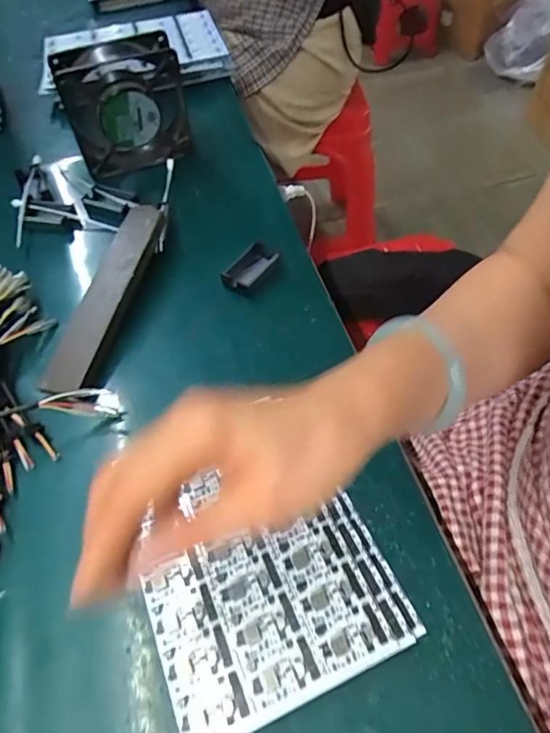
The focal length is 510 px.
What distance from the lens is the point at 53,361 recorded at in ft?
1.356

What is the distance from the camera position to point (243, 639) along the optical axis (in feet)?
0.924

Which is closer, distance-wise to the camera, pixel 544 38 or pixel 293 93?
pixel 293 93

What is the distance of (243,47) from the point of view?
933mm

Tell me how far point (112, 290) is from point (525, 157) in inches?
67.74

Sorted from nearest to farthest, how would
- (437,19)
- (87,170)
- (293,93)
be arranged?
1. (87,170)
2. (293,93)
3. (437,19)

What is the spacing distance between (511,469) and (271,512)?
262 mm

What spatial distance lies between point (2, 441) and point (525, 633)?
0.381m

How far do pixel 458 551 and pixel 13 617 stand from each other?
29.8 cm

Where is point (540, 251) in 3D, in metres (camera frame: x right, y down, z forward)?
(0.174, -0.076, 0.336)

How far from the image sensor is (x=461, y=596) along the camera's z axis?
30.2 cm

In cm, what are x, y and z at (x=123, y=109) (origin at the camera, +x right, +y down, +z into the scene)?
(-15.2, -25.8, 51.4)

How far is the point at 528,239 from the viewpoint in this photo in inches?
13.24

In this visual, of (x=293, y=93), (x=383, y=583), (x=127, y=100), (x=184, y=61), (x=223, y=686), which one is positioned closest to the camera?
(x=223, y=686)

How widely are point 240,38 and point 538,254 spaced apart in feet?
2.723

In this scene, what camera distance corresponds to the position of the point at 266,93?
0.950m

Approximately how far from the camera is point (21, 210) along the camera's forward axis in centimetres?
51.8

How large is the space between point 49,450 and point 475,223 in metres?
1.666

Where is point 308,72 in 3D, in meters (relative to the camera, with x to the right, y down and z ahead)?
(0.064, -0.561, 0.975)

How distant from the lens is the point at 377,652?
0.273 meters

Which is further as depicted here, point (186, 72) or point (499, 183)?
point (499, 183)

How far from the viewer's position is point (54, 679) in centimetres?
28.8

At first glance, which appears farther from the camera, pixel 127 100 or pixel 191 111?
pixel 191 111
